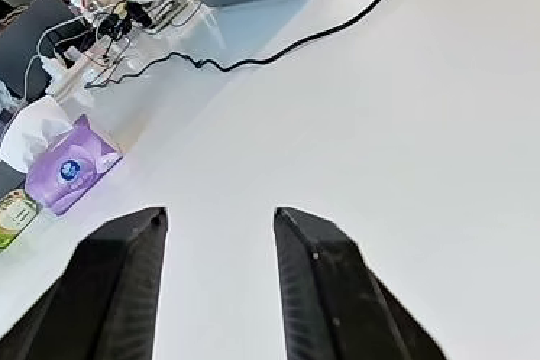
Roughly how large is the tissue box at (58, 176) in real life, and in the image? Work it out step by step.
Real size ~ 11.3 cm
Edges: (34, 199), (100, 138)
Apparent size = sqrt((100 - 34)**2 + (199 - 138)**2) = 90 px
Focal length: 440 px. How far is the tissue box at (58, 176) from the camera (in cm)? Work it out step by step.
Depth = focal length * real size / apparent size = 440 * 11.3 / 90 = 55.2 cm
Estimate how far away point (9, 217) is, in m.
0.636
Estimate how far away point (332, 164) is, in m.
0.313
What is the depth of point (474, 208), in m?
0.221
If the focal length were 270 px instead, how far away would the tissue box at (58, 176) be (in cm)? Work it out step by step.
Depth = focal length * real size / apparent size = 270 * 11.3 / 90 = 33.9 cm
